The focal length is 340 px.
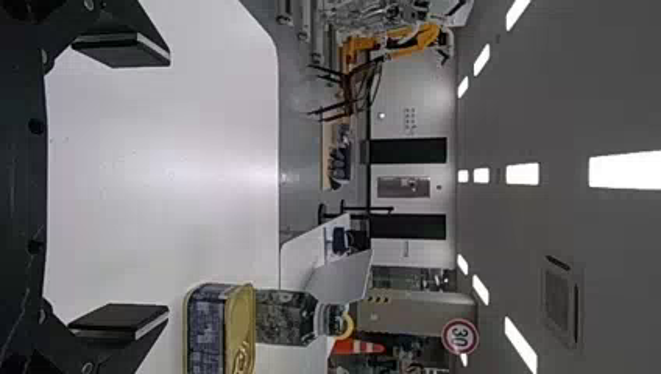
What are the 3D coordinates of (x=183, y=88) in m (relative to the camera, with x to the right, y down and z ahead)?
(-0.146, -0.097, 0.332)

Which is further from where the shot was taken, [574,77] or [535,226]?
[535,226]

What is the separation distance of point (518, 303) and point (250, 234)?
5.669 metres

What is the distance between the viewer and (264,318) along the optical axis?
0.416 m

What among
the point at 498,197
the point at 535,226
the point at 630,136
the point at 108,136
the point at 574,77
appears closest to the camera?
the point at 108,136

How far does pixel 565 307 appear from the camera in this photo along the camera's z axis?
3494 mm

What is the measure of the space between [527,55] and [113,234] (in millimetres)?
5729

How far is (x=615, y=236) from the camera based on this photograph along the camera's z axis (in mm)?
2745

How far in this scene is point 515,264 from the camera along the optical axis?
5132 mm

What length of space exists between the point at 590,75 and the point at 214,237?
155.23 inches

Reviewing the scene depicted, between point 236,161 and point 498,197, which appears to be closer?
point 236,161

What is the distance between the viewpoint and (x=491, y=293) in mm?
6434

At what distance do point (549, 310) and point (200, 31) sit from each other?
466.3 centimetres

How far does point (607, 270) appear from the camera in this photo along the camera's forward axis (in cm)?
285.0

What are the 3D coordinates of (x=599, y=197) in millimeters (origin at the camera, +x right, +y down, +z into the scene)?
(2381, 101, 2961)

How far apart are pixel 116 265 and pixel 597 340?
396.4cm

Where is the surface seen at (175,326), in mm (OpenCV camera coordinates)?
(-146, 132, 314)

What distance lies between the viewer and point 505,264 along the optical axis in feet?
18.331

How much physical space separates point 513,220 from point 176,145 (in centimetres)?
581.5

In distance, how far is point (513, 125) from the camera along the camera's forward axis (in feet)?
17.472

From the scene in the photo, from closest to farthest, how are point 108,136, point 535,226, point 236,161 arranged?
point 108,136 < point 236,161 < point 535,226

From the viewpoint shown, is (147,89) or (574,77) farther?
(574,77)

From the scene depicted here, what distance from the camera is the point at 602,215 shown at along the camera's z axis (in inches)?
115.09
